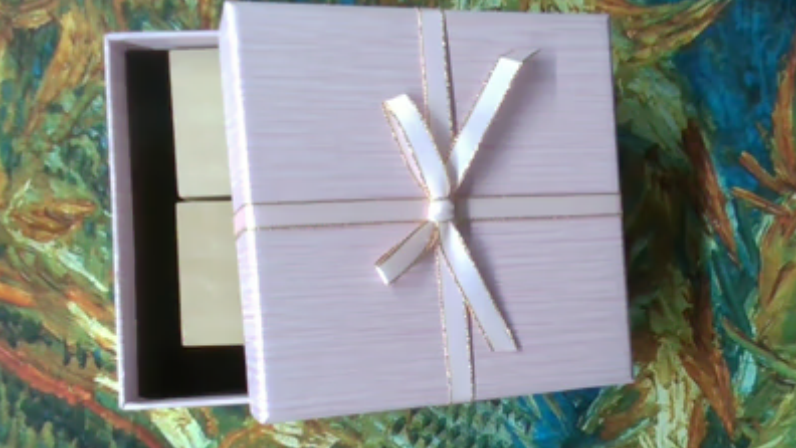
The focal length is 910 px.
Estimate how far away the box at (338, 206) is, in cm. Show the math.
True size ≈ 19.9 cm
Edges: (115, 220), (617, 190)
Apparent size = √((617 - 115)² + (220 - 190)²) = 503 px
Depth = focal length · true size / apparent size = 910 · 19.9 / 503 = 36.0 cm
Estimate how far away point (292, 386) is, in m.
0.324
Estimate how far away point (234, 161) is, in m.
0.335
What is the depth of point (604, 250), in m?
0.365
